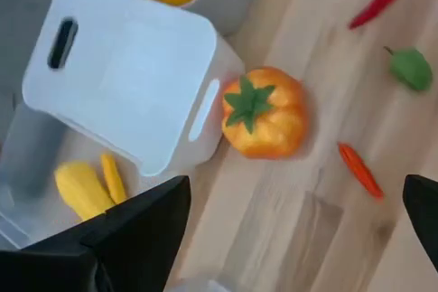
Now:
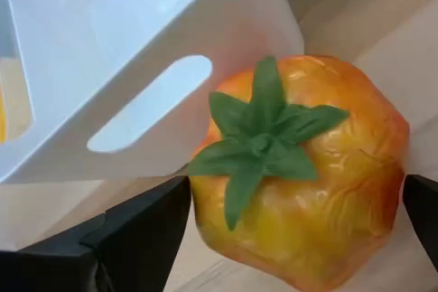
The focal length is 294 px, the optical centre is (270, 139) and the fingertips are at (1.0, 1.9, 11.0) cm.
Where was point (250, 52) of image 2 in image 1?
[229, 73]
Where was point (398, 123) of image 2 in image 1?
[294, 82]
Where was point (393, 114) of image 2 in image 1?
[291, 79]
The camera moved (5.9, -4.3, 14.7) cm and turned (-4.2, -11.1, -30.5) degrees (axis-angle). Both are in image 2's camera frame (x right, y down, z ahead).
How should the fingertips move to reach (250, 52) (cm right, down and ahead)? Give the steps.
Same point in image 1: (229, 73)
Lens distortion: small
Corrected for the turn = (229, 73) rotated by (4.2, 11.1, 30.5) degrees = (329, 54)
Disparity in x = 329 - 250 = 79 px
Pixels from centre = 329 - 270 = 59 px
Depth = (focal length * move right - pixels from centre * move ahead) / disparity = (294 * 5.9 - 59 * 14.7) / 79 = (1734.6 - 867.3) / 79 = 867.3 / 79 = 11.0 cm
Right of the camera = (x - centre x) * depth / focal length = (250 - 270) * 11.0 / 294 = -0.7 cm
Down from the camera = (y - centre y) * depth / focal length = (52 - 139) * 11.0 / 294 = -3.3 cm
Offset = (right, down, depth) - fingertips = (-0.7, -3.3, 11.0) - (1.0, 1.9, 11.0) = (-1.7, -5.2, 0.0) cm
Between the fingers? no
